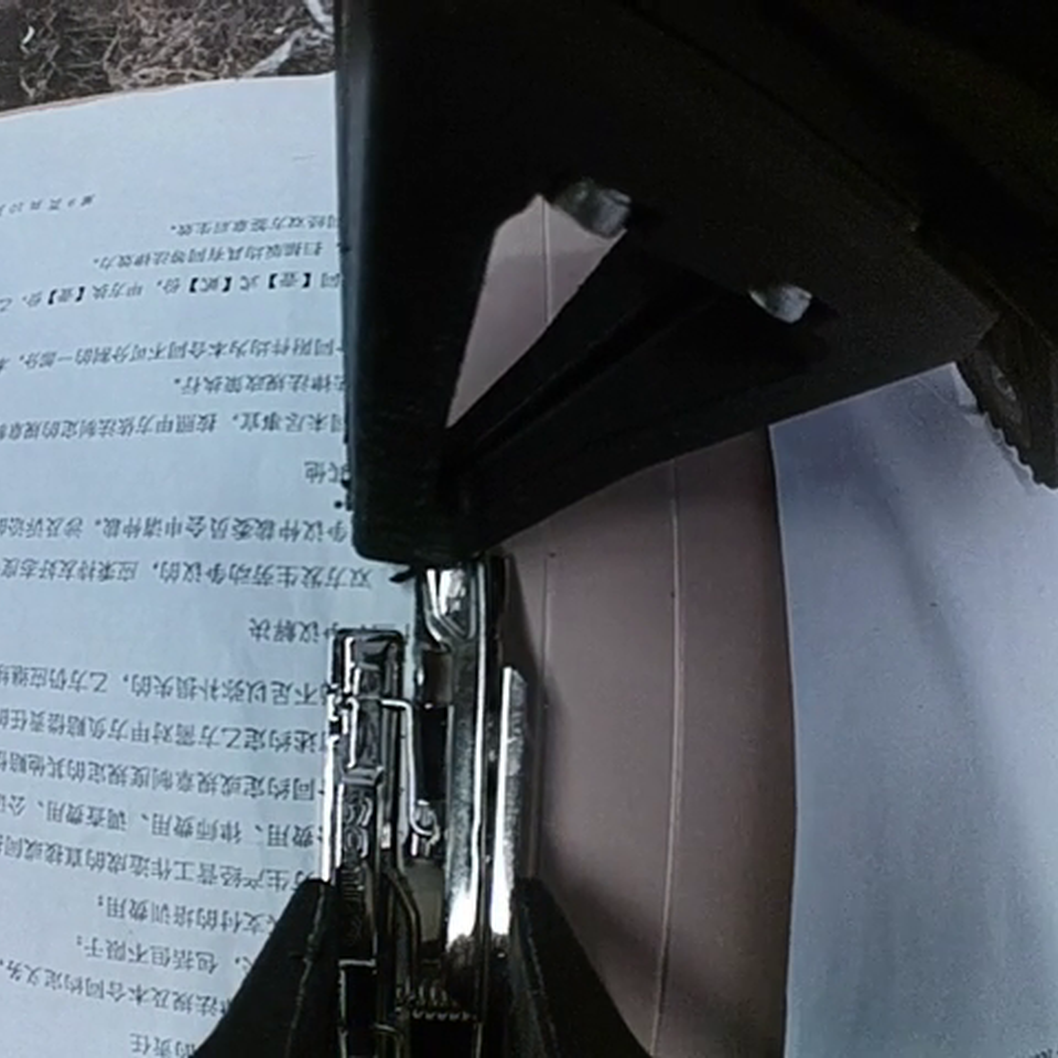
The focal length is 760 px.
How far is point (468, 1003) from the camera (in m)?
0.064
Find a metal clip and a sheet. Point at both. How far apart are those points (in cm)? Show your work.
Metal clip: pixel (428, 765), depth ~ 10.1 cm
Sheet: pixel (47, 563), depth ~ 11.5 cm
Offset across the image ~ 6.9 cm
Depth offset = 11.5 - 10.1 = 1.4 cm
Straight-line distance = sqrt(offset across the image**2 + depth offset**2) = sqrt(6.9**2 + 1.4**2) = 7.0 cm
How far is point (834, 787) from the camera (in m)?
0.104
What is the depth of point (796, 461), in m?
0.120
